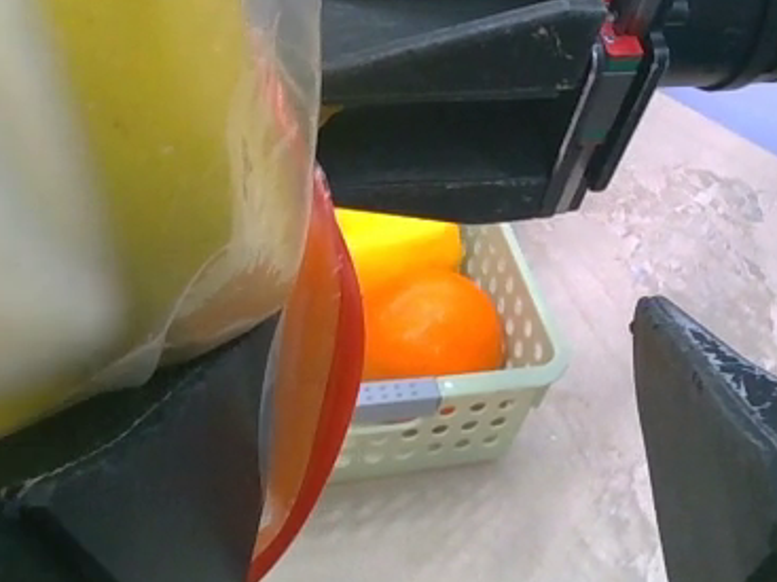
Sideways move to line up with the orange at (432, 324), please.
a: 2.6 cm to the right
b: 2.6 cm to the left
b: 2.6 cm to the left
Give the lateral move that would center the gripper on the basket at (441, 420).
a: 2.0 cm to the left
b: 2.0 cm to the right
a: 2.0 cm to the left
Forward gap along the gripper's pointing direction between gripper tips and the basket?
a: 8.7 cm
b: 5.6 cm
a: 8.7 cm
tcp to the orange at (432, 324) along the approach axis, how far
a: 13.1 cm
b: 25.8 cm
a: 13.1 cm
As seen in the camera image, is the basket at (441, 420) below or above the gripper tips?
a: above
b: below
b: below
